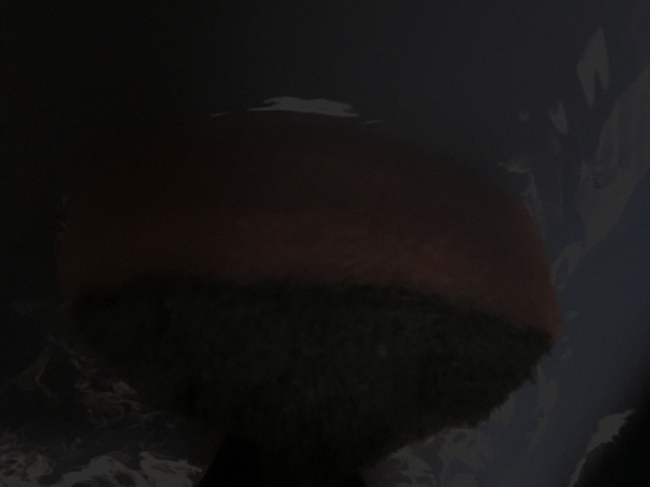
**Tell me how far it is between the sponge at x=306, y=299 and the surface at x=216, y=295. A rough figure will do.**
13 millimeters

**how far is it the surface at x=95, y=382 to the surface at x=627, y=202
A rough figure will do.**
90 millimeters

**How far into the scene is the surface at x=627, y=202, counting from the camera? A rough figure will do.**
91 millimeters

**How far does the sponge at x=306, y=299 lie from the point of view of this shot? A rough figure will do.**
77 millimeters

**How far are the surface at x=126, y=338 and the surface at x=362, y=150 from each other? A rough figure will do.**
44 millimeters

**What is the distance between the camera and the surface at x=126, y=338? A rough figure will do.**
80 millimeters

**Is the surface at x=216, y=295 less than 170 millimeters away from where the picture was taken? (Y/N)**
Y

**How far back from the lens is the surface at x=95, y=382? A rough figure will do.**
85 millimeters

